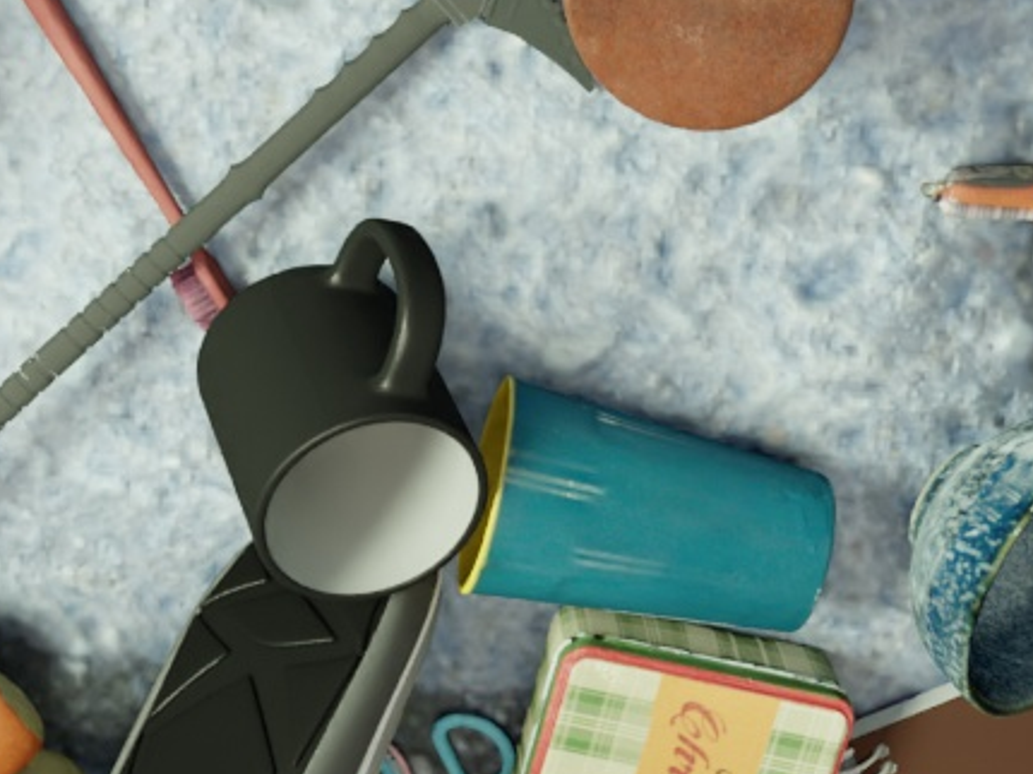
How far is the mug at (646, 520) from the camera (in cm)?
77.7
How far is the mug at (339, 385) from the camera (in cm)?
73.0
